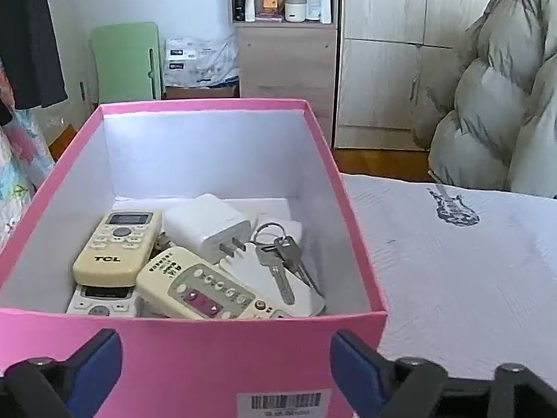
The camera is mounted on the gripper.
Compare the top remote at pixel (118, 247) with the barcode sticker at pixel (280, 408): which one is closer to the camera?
The barcode sticker
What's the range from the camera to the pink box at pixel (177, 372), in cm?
21.8 cm
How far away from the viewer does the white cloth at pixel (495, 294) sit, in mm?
347 mm
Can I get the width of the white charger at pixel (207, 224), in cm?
6.6 cm
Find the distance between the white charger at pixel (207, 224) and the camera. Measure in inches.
14.3 in
